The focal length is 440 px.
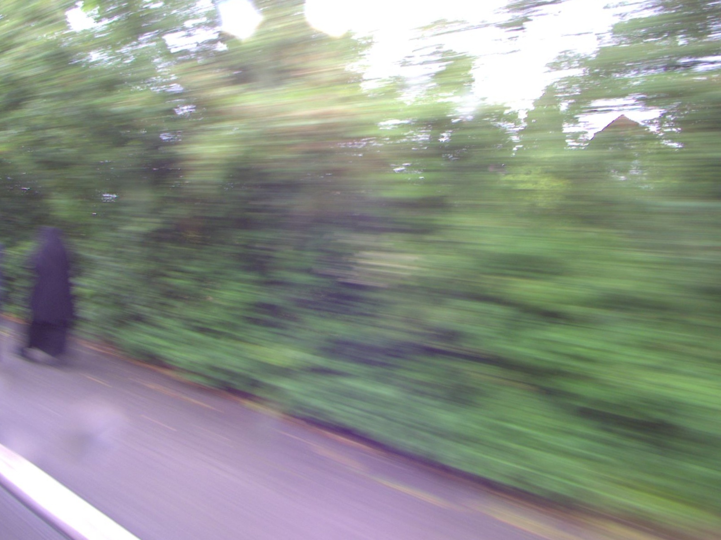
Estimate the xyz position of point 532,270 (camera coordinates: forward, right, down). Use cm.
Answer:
(350, 134, 1)

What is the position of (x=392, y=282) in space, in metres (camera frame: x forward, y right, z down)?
(3.63, 0.26, 0.10)

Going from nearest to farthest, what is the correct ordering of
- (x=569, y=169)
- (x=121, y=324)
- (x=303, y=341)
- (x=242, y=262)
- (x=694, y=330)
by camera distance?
(x=569, y=169) → (x=694, y=330) → (x=303, y=341) → (x=242, y=262) → (x=121, y=324)

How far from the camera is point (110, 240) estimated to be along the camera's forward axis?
5849 mm

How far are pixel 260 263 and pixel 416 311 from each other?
7.60 ft

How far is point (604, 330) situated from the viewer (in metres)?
2.83

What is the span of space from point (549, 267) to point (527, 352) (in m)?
0.76

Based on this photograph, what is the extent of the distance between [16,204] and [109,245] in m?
2.65

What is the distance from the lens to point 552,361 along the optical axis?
316 cm

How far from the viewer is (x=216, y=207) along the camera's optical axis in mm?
5041

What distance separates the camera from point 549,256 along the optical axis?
3450mm

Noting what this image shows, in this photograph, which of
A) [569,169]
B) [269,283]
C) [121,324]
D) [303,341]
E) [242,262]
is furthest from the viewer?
[121,324]

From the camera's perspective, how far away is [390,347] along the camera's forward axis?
12.4ft

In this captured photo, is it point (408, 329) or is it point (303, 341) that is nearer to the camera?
point (408, 329)

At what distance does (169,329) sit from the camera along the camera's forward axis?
510 centimetres

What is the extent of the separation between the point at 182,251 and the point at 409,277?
295cm

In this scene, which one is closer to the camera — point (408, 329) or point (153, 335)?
point (408, 329)

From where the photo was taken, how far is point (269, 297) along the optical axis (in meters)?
4.75

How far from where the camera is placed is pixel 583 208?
13.9 feet

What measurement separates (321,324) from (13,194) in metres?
6.92

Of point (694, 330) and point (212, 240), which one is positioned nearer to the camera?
point (694, 330)

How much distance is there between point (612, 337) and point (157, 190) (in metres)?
4.57

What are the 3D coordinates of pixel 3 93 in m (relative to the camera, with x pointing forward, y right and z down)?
(5.44, -4.37, -2.08)
